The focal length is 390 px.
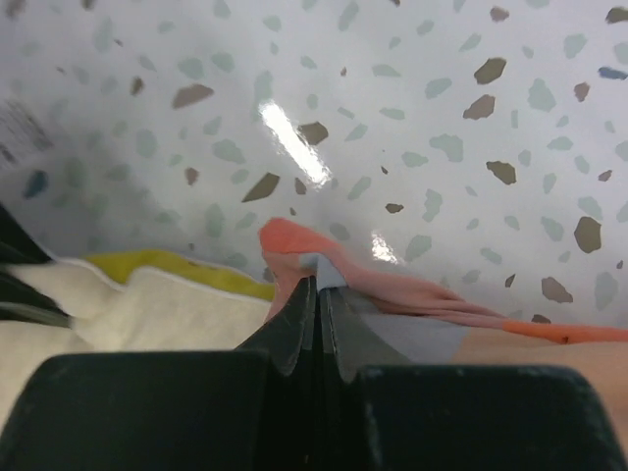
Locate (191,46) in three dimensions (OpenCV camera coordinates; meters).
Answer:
(-0.082, -0.123, 0.241)

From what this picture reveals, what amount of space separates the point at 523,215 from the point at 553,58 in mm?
95

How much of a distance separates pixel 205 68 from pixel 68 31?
0.095m

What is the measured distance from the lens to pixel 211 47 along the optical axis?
9.44 inches

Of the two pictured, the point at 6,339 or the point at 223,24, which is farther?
the point at 223,24

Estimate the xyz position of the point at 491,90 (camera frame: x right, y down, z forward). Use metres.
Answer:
(0.101, -0.090, 0.228)

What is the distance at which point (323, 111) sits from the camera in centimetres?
23.5

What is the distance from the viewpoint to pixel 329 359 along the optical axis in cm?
7.6

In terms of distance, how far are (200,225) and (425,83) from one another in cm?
16.2

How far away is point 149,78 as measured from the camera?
0.795ft

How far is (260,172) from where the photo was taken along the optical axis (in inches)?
9.36

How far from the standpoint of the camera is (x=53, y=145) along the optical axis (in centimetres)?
24.6

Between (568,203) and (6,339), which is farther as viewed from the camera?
(568,203)

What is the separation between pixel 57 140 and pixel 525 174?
293mm

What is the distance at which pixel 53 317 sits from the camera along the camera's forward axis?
17.7 centimetres

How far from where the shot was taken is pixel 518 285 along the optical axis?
22.8 centimetres
